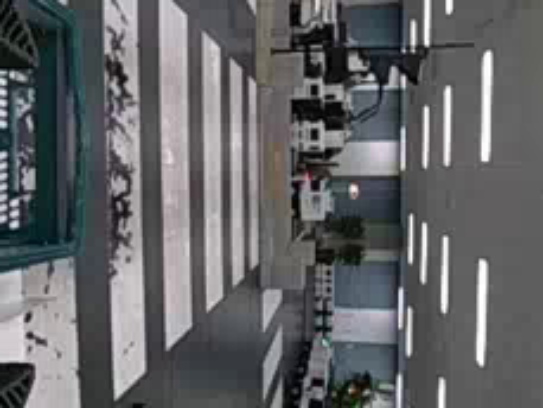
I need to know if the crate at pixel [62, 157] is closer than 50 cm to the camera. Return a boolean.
True

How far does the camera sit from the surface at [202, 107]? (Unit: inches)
About 159.7 in.

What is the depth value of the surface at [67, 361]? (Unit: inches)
About 80.8 in.

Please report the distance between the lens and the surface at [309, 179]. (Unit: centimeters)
About 940.8 cm.

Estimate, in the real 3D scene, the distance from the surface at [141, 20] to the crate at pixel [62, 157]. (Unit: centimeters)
About 264.8 cm.

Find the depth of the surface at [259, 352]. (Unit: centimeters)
About 667.9 cm.

